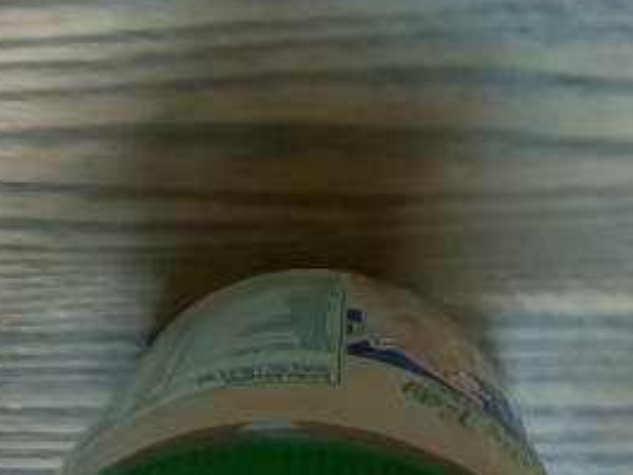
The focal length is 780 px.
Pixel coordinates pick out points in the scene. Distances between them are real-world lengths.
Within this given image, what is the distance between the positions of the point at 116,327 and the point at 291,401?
0.224 ft

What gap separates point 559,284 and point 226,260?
0.182 ft

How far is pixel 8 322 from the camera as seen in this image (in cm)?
13.6

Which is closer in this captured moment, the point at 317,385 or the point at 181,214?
the point at 317,385

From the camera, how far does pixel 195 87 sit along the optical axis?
0.410 feet

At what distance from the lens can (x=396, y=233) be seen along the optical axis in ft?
0.420

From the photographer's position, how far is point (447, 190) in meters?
0.126

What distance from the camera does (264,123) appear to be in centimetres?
12.5

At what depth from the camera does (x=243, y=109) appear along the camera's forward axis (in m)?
0.125

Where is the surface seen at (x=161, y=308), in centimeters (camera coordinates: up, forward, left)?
(-1.2, 13.3, 2.6)

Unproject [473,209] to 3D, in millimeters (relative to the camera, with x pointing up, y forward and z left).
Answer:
(4, 126, -26)

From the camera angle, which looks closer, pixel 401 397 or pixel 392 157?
pixel 401 397

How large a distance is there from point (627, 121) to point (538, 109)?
0.046 ft

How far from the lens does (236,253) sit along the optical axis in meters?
0.130

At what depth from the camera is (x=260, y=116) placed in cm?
12.5

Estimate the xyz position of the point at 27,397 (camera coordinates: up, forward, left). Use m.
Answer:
(-0.028, 0.139, 0.052)

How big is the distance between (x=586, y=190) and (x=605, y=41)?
0.023m

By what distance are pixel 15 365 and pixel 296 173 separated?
0.061 meters

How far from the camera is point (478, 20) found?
0.120m

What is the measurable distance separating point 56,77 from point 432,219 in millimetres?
65
